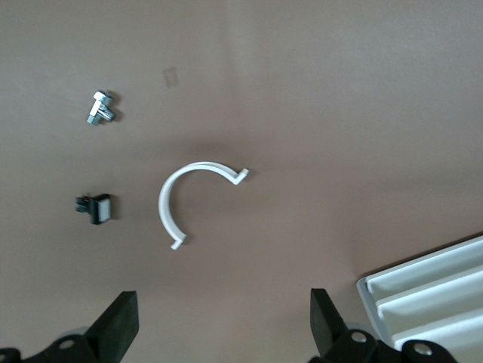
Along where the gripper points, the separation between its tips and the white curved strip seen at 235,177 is 32.8 cm.
